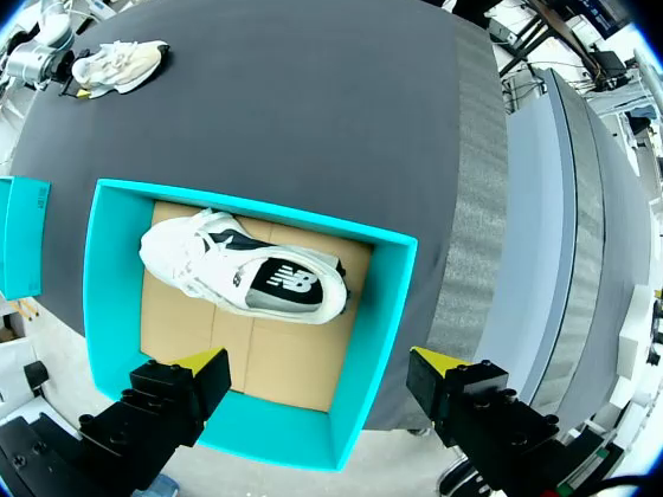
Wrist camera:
* **pixel (237, 399) distance from lens:** 324 millimetres
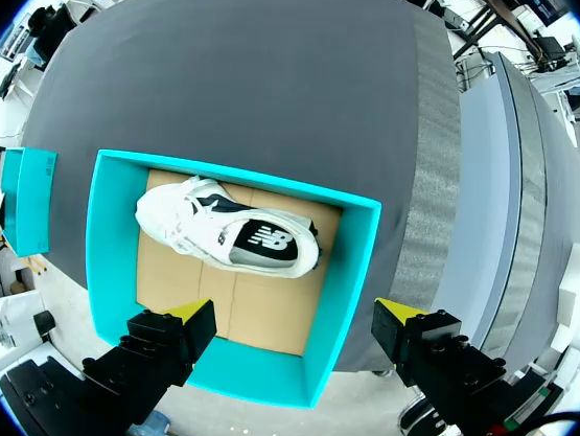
* **pixel (446, 79) distance from lens:** 346 millimetres
